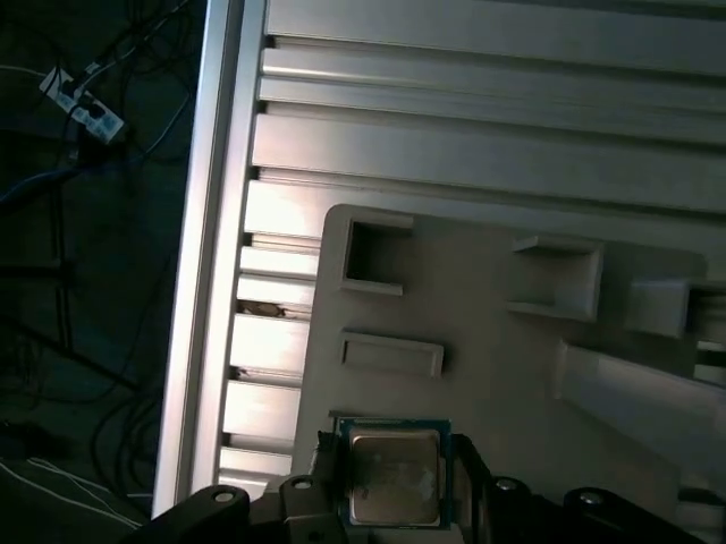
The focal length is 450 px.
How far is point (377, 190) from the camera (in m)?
0.26
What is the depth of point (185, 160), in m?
1.11
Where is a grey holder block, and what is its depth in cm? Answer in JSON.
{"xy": [366, 351], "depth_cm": 24.7}
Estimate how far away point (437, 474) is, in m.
0.14
